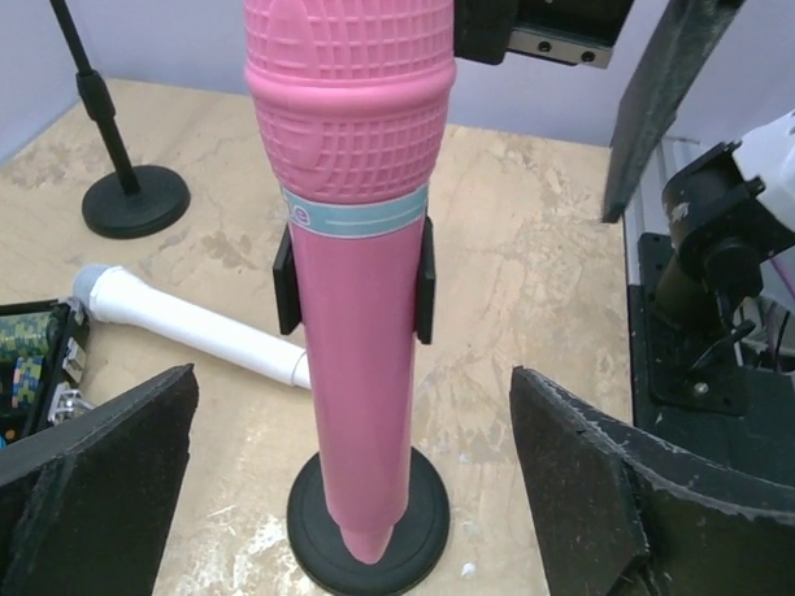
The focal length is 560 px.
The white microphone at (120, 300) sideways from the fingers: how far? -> 0.208m to the left
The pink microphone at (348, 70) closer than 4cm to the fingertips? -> No
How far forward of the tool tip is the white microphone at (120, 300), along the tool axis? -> 0.218m
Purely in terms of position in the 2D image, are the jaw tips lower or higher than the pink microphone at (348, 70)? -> Lower
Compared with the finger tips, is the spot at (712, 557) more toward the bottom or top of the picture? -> Bottom
